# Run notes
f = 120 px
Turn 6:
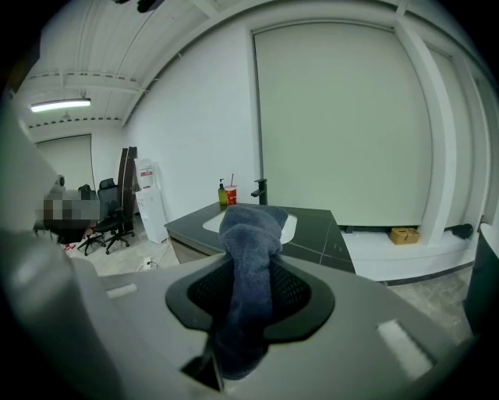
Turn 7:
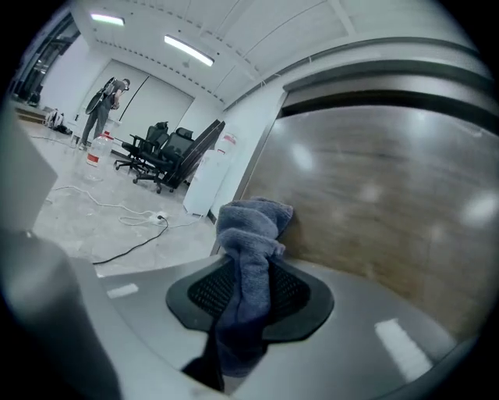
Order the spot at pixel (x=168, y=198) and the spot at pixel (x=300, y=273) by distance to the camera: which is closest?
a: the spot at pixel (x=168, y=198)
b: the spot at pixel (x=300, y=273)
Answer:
b: the spot at pixel (x=300, y=273)
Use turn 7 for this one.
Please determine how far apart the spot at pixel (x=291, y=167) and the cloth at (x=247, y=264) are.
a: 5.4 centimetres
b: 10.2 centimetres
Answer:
b: 10.2 centimetres
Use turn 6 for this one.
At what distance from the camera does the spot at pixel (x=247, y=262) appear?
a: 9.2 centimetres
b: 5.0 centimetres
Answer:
a: 9.2 centimetres
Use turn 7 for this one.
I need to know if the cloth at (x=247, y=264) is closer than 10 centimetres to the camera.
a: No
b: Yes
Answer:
b: Yes
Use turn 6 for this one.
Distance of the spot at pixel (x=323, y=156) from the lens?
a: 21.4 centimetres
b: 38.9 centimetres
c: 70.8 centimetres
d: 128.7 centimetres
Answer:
c: 70.8 centimetres
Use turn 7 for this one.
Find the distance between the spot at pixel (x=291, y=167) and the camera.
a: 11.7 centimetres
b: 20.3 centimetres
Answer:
a: 11.7 centimetres
